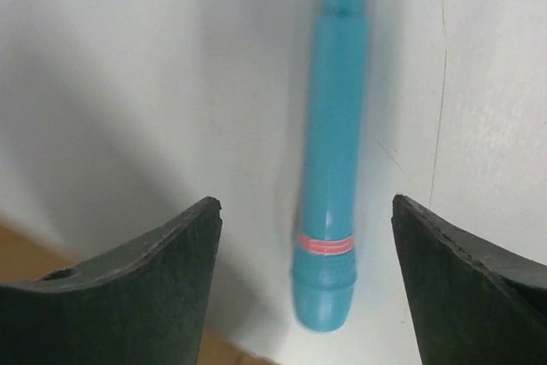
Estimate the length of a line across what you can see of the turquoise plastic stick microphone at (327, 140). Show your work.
Real size ≈ 3.2 cm
Edge pixels: (306, 139), (359, 142)
Size in pixels = √((359 - 306)² + (142 - 139)²) = 53 px
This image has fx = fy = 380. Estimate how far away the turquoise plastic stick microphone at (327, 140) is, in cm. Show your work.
Distance from the camera = focal length × real size / size in pixels = 380 × 3.2 / 53 = 22.9 cm
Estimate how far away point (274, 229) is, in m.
0.288
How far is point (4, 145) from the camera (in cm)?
33.5
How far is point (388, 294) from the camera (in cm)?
27.9
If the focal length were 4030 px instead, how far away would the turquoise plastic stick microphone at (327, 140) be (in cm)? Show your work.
Distance from the camera = focal length × real size / size in pixels = 4030 × 3.2 / 53 = 243.3 cm
